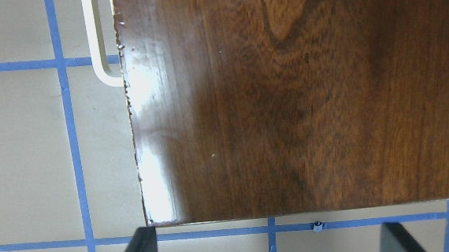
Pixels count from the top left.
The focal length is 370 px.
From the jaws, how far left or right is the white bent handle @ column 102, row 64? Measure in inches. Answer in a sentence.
The lateral offset of the white bent handle @ column 102, row 64 from the gripper fingertips is 4.8 in to the left.
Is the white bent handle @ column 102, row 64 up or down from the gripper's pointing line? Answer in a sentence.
To aim directly at the white bent handle @ column 102, row 64, the end effector must shift, in its own frame, up.
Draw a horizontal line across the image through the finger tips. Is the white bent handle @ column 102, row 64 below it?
No.
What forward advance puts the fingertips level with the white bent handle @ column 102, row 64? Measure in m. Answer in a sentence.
Depth-wise, along the approach, the white bent handle @ column 102, row 64 lies in front of the fingers by 0.139 m.
